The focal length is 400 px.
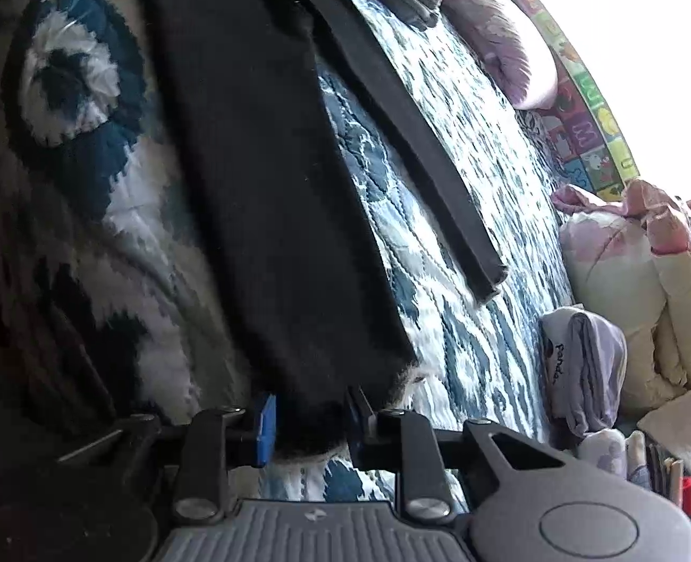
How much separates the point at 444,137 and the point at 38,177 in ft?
1.38

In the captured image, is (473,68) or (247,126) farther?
(473,68)

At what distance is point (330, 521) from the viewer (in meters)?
0.05

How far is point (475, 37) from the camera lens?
3.728ft

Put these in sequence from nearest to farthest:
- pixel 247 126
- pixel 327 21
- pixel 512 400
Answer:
1. pixel 247 126
2. pixel 327 21
3. pixel 512 400

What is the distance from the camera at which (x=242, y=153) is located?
173 millimetres

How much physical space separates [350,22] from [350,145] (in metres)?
0.18

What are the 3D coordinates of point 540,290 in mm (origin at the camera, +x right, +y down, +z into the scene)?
(305, 12, 563)

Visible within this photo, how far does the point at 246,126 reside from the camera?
18.1 centimetres

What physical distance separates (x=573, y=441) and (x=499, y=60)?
1.24 m

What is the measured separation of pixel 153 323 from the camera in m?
0.14

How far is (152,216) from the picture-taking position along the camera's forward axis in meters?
0.14

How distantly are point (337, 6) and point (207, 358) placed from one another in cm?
35.8

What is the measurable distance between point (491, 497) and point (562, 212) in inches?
57.00

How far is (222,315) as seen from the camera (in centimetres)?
14.9

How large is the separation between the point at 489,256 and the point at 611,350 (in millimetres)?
268

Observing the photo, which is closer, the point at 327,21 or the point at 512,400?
the point at 327,21

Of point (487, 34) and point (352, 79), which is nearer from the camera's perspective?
point (352, 79)

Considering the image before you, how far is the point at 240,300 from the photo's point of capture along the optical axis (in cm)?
15.0

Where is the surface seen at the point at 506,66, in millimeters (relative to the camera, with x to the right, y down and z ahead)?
(565, -740, 1141)

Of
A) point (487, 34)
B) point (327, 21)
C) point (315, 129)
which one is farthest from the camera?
point (487, 34)

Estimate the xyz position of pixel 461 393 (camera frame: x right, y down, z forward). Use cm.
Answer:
(8.0, 7.6, 25.5)

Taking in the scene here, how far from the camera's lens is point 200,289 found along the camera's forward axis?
14.7 centimetres
